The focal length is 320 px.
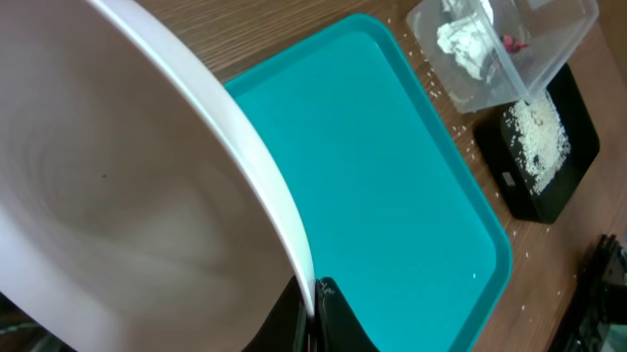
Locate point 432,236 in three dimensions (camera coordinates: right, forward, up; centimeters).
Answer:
(15.2, 41.0, -7.8)

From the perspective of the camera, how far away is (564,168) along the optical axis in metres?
0.584

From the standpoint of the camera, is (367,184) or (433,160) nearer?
(367,184)

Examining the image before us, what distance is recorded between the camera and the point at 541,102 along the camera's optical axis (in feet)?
1.893

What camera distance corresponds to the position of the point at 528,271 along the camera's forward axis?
503mm

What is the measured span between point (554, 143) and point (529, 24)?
225 mm

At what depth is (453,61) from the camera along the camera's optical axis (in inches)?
16.61

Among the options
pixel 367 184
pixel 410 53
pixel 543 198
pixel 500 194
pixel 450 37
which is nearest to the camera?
pixel 367 184

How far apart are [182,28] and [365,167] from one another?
234mm

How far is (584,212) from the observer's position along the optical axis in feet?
2.020

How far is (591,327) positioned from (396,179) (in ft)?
1.454

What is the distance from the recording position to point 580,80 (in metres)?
0.683

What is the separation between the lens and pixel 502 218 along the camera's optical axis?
19.30 inches

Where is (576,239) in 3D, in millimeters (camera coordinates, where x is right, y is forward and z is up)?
(486, 587, -118)

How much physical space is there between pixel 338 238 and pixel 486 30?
28.7cm

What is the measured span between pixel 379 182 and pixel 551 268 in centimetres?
38.5

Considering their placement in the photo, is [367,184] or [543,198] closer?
[367,184]

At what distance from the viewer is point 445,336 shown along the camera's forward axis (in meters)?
0.396

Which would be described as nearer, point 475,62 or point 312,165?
point 312,165

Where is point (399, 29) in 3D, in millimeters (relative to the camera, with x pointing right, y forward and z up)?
(116, 432, 198)

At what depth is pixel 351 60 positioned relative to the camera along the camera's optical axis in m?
0.383

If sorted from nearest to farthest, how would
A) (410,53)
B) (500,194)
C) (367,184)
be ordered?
(367,184)
(410,53)
(500,194)

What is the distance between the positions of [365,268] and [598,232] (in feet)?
1.894
